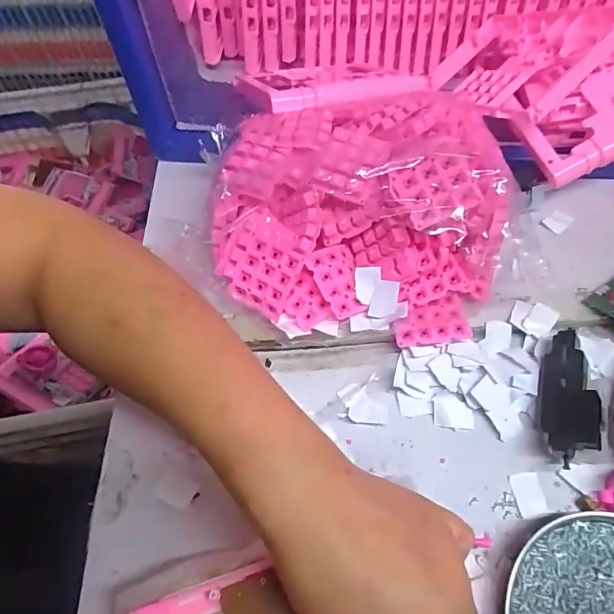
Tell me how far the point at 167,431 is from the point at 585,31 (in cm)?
50.0

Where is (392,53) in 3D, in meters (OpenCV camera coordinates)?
(0.106, -0.312, 0.564)

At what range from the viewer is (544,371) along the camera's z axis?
34.8 cm

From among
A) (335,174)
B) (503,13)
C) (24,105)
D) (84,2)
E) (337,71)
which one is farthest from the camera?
(84,2)

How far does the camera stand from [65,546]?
14.75 inches

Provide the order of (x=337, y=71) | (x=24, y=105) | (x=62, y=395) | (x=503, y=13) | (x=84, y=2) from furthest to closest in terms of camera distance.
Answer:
1. (x=84, y=2)
2. (x=24, y=105)
3. (x=62, y=395)
4. (x=337, y=71)
5. (x=503, y=13)

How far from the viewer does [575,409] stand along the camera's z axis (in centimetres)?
31.6

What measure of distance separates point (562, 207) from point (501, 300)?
0.458 feet

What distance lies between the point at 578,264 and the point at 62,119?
3.697 feet

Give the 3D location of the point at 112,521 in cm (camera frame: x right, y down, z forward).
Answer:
(-13.3, 14.7, 31.1)

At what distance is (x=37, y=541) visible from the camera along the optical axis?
0.369 meters

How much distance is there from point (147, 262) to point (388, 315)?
0.178 metres

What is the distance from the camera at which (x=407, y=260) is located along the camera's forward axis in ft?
1.144

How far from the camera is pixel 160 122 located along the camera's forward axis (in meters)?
0.465

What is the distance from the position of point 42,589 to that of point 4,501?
0.077 m

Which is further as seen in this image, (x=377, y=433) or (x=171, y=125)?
(x=171, y=125)

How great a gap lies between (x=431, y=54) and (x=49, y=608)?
0.670 m

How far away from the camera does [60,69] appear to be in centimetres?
167.7

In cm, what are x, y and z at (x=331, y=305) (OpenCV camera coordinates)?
(1.9, -0.1, 35.3)

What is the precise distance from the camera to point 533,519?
0.302 m

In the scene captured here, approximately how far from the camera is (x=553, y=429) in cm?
32.2

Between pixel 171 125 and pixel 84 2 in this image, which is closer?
pixel 171 125

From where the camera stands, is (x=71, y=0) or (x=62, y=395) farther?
(x=71, y=0)
